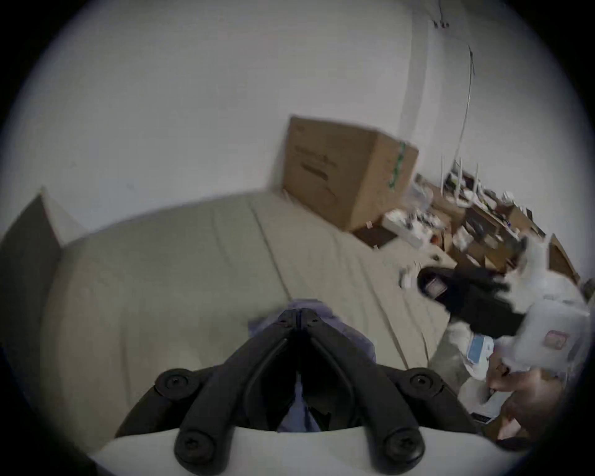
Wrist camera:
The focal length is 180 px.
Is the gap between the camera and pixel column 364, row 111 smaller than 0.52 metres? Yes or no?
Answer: No
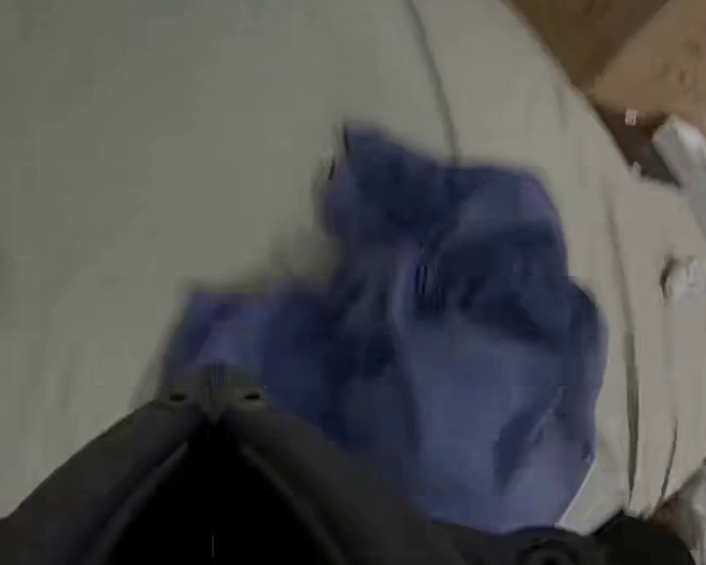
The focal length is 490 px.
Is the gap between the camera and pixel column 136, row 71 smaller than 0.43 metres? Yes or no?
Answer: Yes
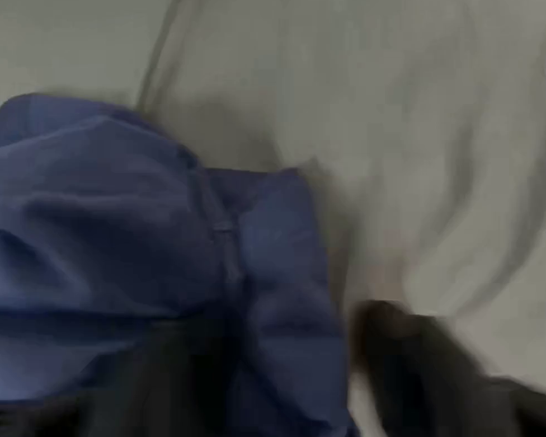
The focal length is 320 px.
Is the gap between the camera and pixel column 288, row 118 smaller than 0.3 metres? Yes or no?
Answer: Yes
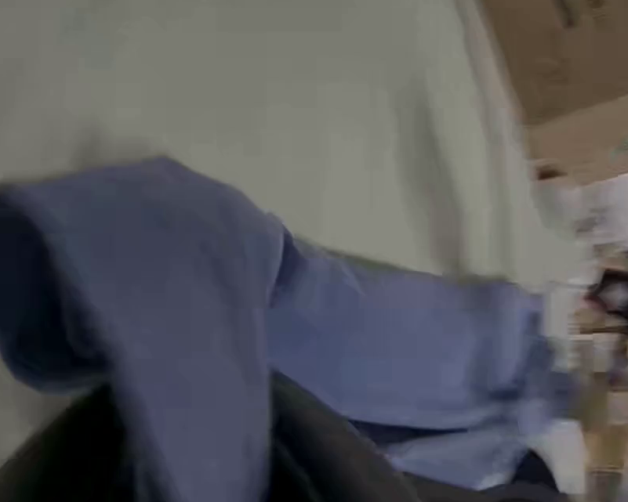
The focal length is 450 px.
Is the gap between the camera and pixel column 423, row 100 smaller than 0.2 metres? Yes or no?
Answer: No
